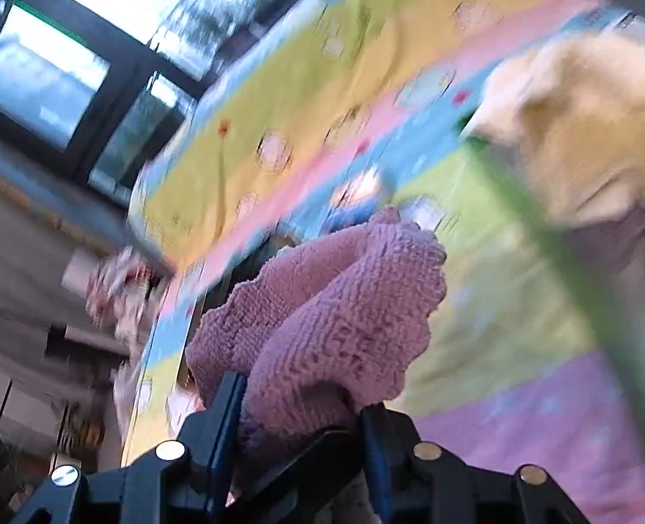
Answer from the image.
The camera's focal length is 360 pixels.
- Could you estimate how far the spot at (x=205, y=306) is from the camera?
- Looks like 36.1cm.
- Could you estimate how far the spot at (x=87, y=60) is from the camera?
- Looks like 102.7cm.
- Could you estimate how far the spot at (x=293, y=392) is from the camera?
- Looks like 8.5cm.
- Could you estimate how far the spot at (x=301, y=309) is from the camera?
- Looks like 9.6cm.
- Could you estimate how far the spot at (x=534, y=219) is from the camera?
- Looks like 24.0cm.
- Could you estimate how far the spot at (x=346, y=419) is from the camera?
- Looks like 8.7cm.
